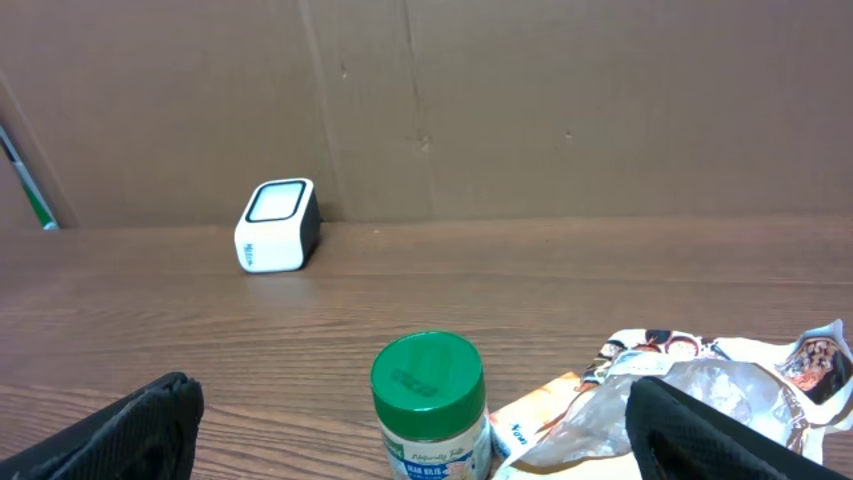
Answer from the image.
Question: What's the green lid seen at 427,399's width? (in millimeters) Roughly is fine.
Answer: 63 millimeters

Question: What would you say the width of the white barcode scanner seen at 277,223 is? (in millimeters) Roughly is fine.
Answer: 108 millimeters

Question: Which is nearer in depth, the white barcode scanner seen at 277,223 or the green lid seen at 427,399?
Answer: the green lid

